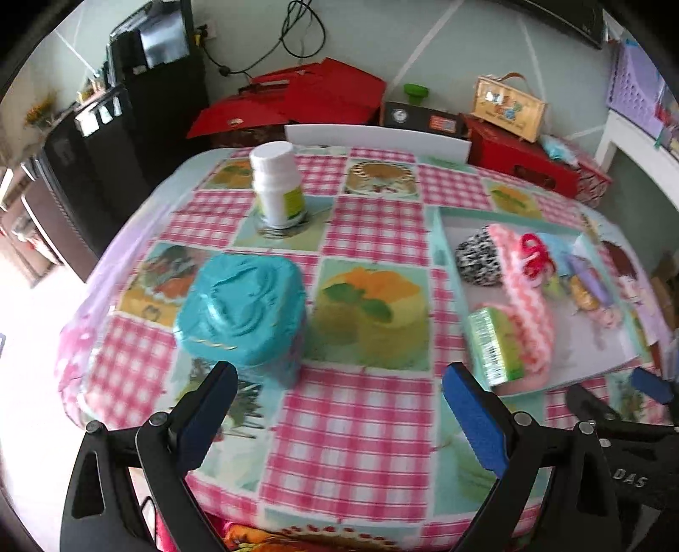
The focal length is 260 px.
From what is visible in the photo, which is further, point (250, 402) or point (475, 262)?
point (475, 262)

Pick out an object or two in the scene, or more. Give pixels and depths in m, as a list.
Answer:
- tray (449, 254): 0.242 m
- white pill bottle (278, 187): 0.265 m
- teal tin (246, 314): 0.143 m

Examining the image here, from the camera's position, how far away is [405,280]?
26.2 centimetres

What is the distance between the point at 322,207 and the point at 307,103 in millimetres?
305

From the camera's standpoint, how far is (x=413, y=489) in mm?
145

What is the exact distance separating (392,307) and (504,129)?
70.0 cm

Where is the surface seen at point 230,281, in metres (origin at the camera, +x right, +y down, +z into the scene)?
(-0.070, -0.007, 0.159)

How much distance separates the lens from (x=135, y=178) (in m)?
0.56

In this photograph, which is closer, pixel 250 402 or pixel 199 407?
pixel 199 407

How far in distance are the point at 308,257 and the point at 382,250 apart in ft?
0.28

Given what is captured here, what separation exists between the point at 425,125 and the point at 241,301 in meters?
0.51

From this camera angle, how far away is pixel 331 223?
0.32 m

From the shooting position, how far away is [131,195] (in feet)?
1.97

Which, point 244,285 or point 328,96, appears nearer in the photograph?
point 244,285

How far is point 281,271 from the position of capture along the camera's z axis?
0.539 feet

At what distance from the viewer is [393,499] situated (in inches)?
5.56

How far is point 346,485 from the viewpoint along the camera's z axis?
150mm

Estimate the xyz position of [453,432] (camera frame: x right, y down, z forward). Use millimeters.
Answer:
(92, 112, 172)
